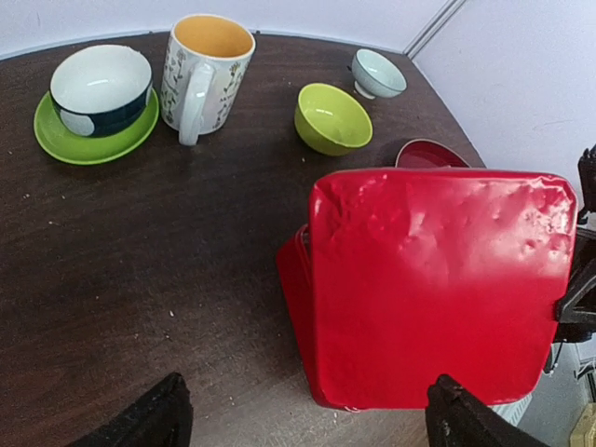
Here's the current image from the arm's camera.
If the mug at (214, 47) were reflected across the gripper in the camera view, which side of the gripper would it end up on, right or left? right
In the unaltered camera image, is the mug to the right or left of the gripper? left
